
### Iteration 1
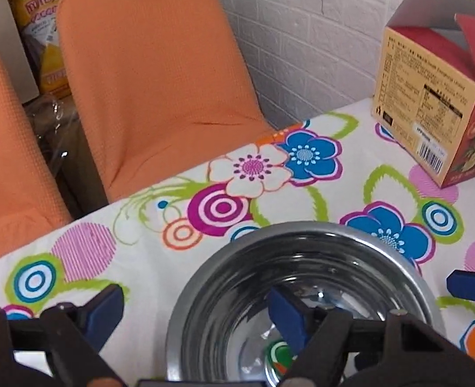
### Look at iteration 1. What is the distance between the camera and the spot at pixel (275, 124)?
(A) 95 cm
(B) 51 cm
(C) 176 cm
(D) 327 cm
A

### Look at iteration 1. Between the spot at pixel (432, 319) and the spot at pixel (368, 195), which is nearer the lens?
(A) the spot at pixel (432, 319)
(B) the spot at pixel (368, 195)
A


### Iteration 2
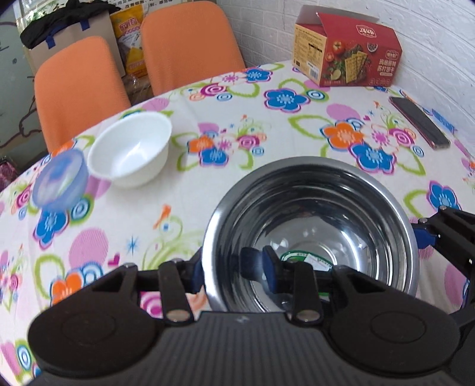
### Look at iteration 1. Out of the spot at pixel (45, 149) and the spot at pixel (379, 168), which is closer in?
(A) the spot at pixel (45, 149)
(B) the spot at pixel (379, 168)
B

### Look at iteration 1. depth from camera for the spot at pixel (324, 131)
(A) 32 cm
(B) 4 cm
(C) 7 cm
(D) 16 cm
A

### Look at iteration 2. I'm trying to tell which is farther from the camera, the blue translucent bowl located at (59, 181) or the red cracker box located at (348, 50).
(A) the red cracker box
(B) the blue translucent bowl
A

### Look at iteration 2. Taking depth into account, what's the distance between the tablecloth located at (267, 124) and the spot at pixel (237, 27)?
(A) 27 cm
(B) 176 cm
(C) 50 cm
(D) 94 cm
D

